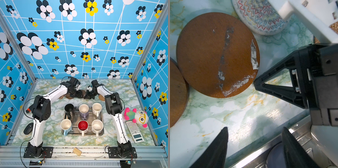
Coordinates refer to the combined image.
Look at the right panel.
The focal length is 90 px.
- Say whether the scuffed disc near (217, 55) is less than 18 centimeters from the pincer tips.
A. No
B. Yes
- B. Yes
